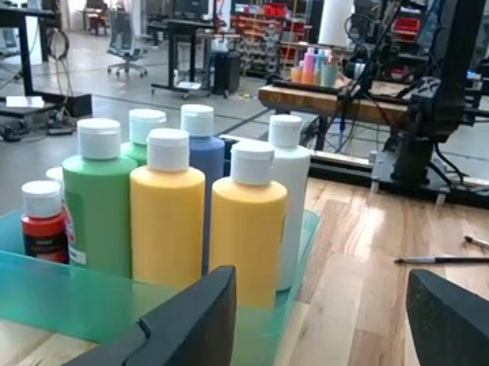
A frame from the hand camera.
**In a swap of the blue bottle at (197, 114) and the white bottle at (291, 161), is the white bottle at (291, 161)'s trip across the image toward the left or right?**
left

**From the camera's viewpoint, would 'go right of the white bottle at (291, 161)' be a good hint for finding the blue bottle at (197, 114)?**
no

